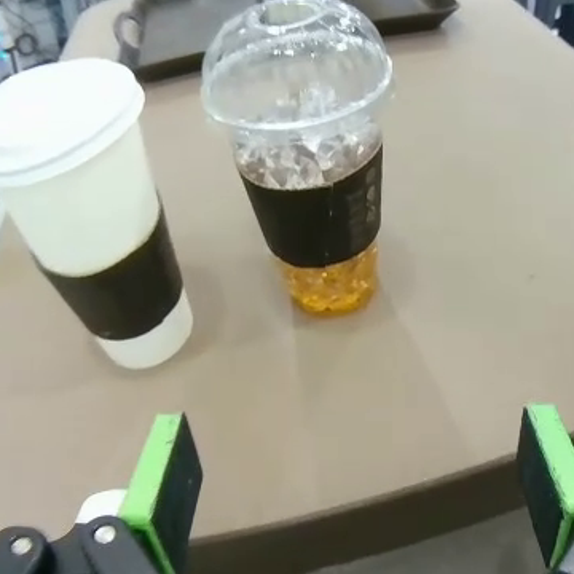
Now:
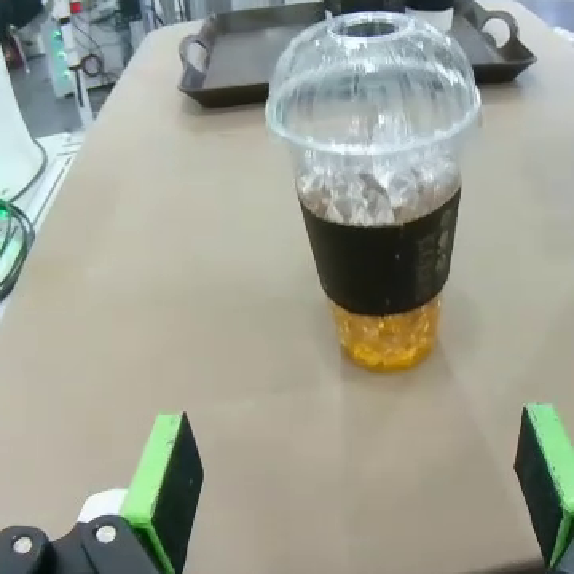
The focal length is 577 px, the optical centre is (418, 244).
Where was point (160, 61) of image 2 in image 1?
[95, 40]
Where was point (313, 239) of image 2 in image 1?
[255, 204]
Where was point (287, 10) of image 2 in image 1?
out of view
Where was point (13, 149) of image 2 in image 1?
out of view
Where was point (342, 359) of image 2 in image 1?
[292, 308]
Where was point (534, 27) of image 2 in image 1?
out of view
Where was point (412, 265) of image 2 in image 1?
[345, 219]
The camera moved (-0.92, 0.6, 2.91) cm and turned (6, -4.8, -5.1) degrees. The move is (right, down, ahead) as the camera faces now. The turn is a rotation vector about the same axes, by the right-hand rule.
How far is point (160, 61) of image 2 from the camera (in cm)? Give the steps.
Same point in image 1: (95, 40)
Lens distortion: too large to triangulate
Depth ≈ 68.4 cm
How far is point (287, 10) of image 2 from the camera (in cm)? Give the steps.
Same point in image 1: out of view, so can't triangulate
Depth ≈ 76.1 cm
